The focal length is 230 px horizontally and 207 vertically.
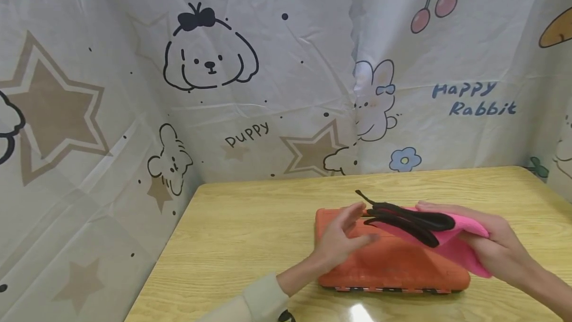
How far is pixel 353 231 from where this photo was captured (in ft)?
1.669

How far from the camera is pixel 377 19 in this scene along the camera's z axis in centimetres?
51.7

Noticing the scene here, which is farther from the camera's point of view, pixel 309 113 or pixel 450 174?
pixel 450 174

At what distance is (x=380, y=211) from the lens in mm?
376

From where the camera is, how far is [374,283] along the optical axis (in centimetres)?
42.9

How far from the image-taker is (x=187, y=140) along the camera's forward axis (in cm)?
71.3

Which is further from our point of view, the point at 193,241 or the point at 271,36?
the point at 193,241

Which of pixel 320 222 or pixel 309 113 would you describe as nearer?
pixel 320 222

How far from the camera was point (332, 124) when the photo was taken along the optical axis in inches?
25.35

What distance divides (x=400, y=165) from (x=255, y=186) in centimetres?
45.9

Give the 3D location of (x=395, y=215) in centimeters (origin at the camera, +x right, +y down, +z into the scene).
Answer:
(16.1, 8.8, 34.6)

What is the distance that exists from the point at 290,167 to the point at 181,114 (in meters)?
0.357

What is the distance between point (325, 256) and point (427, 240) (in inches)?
6.04

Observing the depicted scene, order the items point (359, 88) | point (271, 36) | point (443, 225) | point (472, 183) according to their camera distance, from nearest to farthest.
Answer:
point (443, 225) → point (271, 36) → point (359, 88) → point (472, 183)

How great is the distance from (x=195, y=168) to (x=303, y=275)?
21.96 inches

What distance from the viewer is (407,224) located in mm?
325

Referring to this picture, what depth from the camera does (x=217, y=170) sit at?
2.548 feet

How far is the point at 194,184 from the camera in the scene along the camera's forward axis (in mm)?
796

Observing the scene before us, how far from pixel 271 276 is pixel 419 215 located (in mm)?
235

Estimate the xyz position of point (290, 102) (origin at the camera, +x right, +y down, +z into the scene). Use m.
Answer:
(0.010, -0.168, 0.607)

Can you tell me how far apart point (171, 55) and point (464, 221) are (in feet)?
2.121

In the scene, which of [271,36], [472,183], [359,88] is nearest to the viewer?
[271,36]

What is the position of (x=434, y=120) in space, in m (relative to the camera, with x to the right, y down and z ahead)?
(0.410, -0.125, 0.650)
